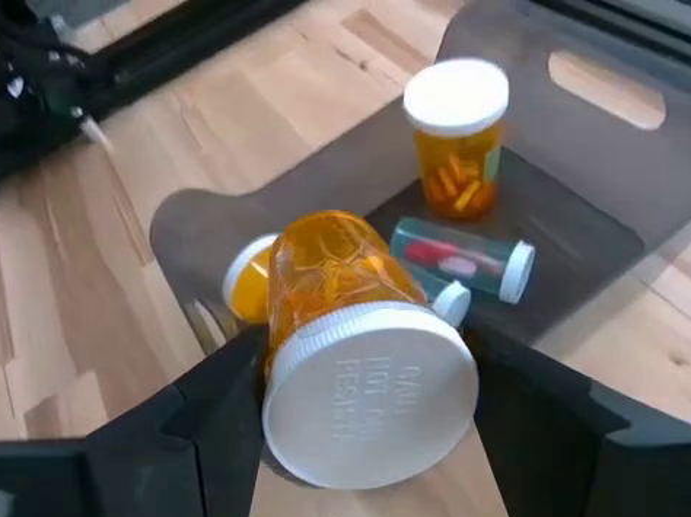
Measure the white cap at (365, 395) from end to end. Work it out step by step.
Actual size ≈ 4.1 cm
Edges: (267, 395), (475, 395)
Size in the image = 475 - 267 = 208 px
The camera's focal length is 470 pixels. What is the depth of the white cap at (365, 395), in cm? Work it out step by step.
Distance = focal length × actual size / size in the image = 470 × 4.1 / 208 = 9.3 cm
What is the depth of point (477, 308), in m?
0.23
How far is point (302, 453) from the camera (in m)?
0.09
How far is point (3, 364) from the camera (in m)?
0.28
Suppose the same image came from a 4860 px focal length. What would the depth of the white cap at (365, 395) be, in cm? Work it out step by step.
Distance = focal length × actual size / size in the image = 4860 × 4.1 / 208 = 95.8 cm
